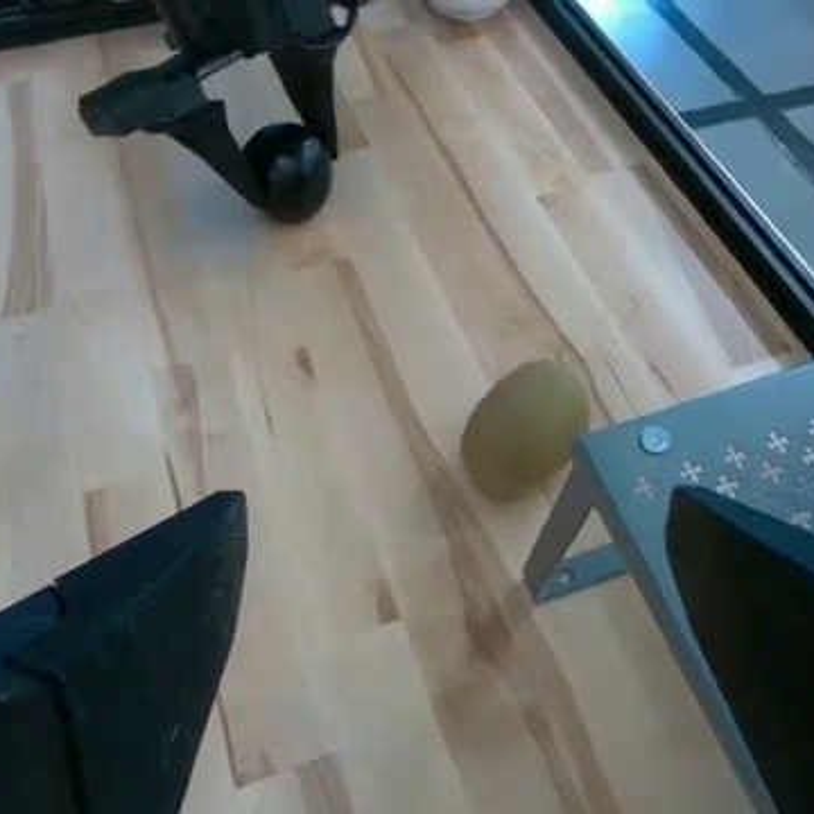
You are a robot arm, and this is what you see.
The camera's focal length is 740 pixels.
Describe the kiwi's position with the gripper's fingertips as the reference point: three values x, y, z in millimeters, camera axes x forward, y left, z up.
(234, -46, 9)
